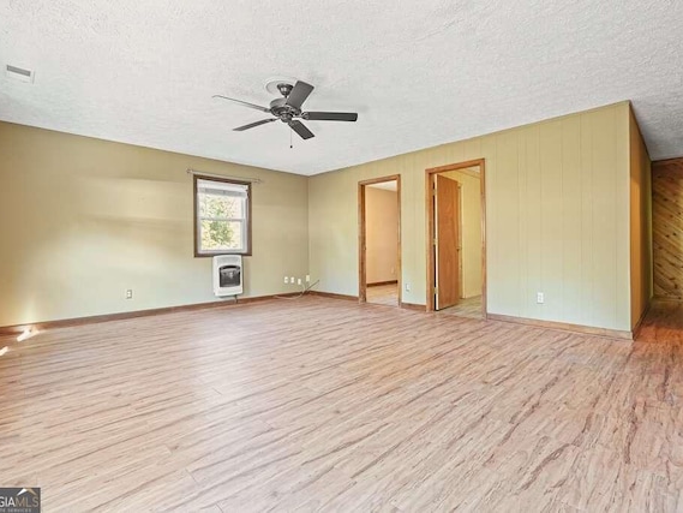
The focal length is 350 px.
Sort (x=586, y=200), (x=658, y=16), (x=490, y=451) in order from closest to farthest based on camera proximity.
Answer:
(x=490, y=451) < (x=658, y=16) < (x=586, y=200)

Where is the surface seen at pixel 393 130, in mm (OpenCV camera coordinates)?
(668, -1617, 4539)

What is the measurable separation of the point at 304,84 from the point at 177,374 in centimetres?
252

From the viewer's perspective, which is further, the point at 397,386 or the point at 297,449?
the point at 397,386

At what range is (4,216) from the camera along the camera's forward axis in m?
4.23

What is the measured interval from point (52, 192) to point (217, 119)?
2370 mm

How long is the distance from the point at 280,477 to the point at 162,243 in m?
4.74

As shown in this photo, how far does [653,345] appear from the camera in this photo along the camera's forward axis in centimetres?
341

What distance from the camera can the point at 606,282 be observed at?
12.3ft

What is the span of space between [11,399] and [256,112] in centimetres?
326

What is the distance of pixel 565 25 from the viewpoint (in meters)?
2.36

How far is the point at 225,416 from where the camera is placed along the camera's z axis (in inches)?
82.9

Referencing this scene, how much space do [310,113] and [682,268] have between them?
711 cm

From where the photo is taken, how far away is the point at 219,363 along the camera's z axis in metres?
3.08

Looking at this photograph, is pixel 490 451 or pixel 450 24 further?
pixel 450 24

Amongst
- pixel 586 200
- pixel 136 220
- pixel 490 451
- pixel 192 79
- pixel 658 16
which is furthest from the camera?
pixel 136 220

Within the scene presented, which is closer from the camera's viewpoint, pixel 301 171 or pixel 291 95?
pixel 291 95

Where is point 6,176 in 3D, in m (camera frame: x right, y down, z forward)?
(-3.93, -0.94, 4.24)

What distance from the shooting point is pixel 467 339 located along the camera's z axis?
3751 millimetres

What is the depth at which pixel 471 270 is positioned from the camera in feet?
22.1

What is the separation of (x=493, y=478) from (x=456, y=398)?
0.80 meters

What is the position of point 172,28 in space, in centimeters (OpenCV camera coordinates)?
(-115, -155, 243)

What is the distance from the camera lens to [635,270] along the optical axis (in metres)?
3.93
